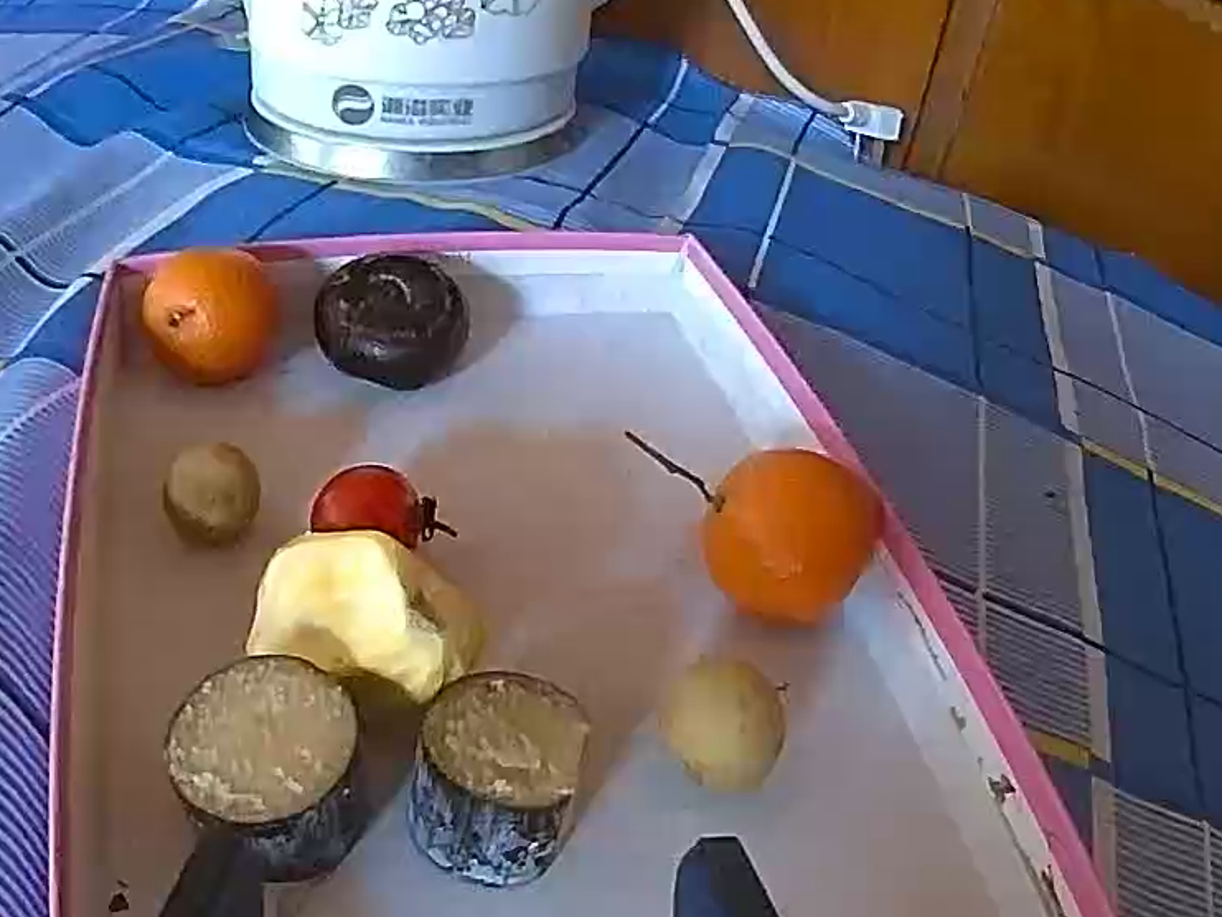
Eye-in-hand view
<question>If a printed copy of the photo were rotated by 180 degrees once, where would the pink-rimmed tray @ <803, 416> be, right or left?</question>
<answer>Left.</answer>
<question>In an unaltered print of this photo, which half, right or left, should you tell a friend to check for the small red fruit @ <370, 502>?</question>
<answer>Left.</answer>
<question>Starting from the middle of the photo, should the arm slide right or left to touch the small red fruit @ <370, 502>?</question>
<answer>Left.</answer>
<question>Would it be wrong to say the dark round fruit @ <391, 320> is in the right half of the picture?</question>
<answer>Yes.</answer>
